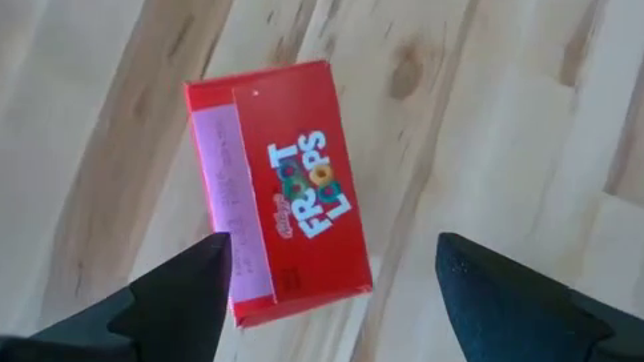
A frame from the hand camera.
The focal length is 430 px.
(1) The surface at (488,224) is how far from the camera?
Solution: It's roughly 0.272 m from the lens.
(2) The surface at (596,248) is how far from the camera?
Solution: It's roughly 0.290 m from the lens.
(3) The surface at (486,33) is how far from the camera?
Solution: It's roughly 0.272 m from the lens.
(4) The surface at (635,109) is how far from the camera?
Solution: It's roughly 0.298 m from the lens.
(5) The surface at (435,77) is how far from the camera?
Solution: It's roughly 0.264 m from the lens.
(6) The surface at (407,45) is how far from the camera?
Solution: It's roughly 0.260 m from the lens.
